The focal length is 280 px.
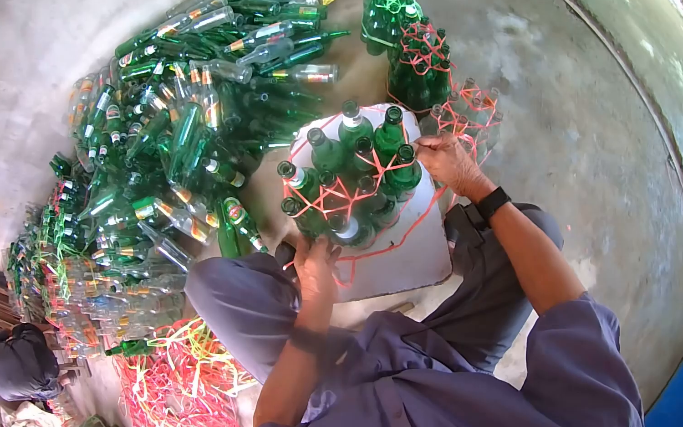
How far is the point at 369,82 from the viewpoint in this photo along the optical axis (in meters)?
0.951

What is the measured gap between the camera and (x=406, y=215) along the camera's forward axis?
0.642 metres

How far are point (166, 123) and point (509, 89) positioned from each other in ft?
4.189

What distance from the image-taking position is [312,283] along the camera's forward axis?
1.455ft

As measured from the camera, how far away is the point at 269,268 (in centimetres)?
65.7

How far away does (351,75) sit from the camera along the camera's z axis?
96.1cm

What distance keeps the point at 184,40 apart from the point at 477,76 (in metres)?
1.166

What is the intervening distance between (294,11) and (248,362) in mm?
1220

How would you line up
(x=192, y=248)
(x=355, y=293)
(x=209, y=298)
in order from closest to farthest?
(x=209, y=298)
(x=355, y=293)
(x=192, y=248)

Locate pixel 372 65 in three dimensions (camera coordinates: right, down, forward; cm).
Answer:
(12.0, -57.5, 98.5)

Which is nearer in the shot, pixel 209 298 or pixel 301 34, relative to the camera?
pixel 209 298

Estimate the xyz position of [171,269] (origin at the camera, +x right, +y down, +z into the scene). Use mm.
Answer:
(-649, 217, 919)

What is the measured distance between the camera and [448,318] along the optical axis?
428 mm

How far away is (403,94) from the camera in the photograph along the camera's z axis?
0.758m

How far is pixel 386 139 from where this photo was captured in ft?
1.559

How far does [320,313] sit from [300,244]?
14.1cm

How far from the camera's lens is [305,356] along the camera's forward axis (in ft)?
1.293

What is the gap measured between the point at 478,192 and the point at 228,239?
30.48 inches

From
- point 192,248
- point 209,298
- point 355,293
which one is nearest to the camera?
point 209,298

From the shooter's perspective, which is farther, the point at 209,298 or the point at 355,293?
the point at 355,293

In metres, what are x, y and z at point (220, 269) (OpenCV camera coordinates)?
(-0.210, 0.098, 0.451)

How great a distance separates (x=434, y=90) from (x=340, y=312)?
0.742m
